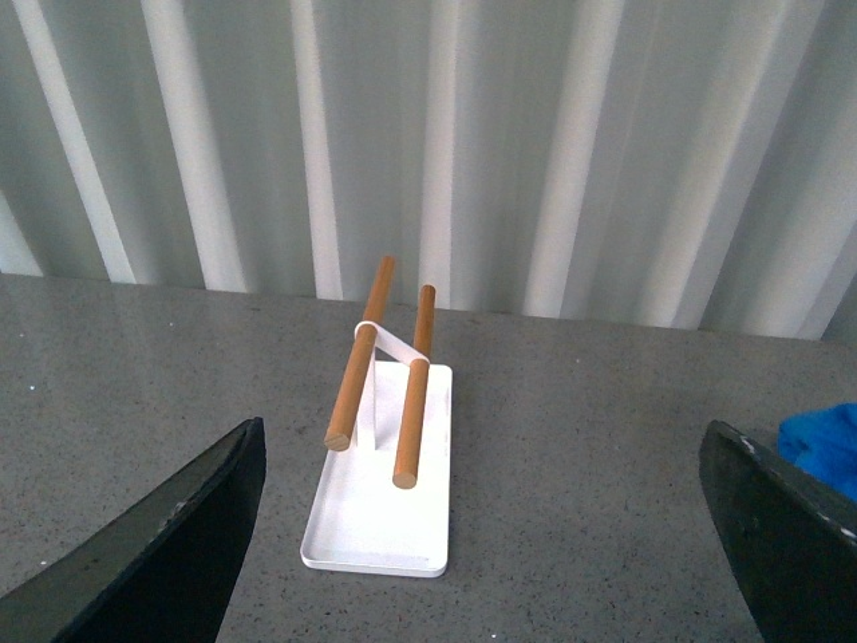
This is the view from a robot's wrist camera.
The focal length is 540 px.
Robot, how far up or down in your own frame do you need to shift to line up with the white tray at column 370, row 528 in centimetres? Use signs: + is up.
=> -27.1
Is the white tray beyond where the jaws end up after a 30 centimeters advance along their pointing direction?
=> No.
I need to center on the white tray. Shift left or right?
=> left
